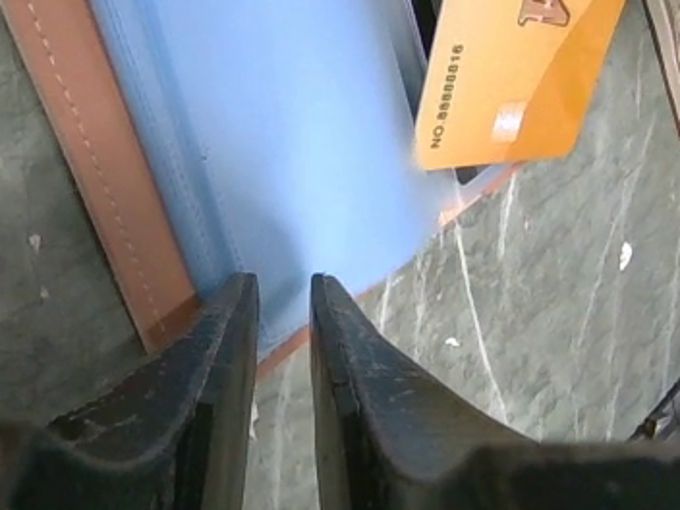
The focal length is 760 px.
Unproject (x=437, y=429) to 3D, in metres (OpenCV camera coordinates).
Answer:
(0.010, 0.017, 0.077)

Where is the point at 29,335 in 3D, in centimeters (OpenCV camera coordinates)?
(-5.3, 1.4, 12.8)

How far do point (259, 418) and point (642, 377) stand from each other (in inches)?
7.65

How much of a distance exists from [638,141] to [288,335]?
0.179m

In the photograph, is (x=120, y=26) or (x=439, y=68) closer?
(x=120, y=26)

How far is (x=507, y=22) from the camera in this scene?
0.171 metres

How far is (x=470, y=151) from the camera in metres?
0.185

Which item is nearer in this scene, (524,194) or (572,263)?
(524,194)

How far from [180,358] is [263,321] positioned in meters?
0.052

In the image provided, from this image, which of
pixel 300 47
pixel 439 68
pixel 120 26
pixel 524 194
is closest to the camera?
pixel 120 26

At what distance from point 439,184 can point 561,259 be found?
0.273ft

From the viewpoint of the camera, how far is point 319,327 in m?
0.128

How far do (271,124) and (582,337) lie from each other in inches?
6.48

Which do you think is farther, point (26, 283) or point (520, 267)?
point (520, 267)

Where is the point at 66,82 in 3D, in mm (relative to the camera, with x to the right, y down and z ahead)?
(-45, -29, 121)

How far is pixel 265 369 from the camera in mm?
160

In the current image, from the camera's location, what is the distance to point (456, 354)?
8.55 inches

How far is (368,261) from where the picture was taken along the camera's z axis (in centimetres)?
17.1

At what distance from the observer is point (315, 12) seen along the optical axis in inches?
5.84

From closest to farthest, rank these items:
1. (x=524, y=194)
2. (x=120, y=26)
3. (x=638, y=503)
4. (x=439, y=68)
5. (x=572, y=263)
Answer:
1. (x=638, y=503)
2. (x=120, y=26)
3. (x=439, y=68)
4. (x=524, y=194)
5. (x=572, y=263)

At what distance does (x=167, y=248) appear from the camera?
139 millimetres

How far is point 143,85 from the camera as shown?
0.410ft

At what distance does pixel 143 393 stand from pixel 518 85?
127 millimetres
